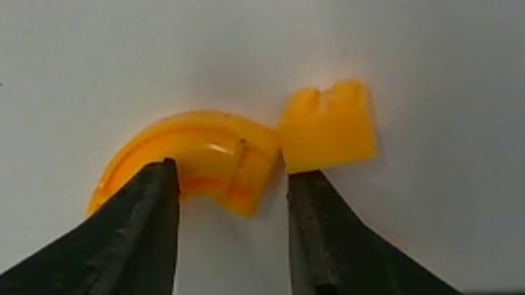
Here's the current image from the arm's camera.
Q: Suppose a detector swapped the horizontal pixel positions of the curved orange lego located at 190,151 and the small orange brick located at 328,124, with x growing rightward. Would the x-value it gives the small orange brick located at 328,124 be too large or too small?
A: too small
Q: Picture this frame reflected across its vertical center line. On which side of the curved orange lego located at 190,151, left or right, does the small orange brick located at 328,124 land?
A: left
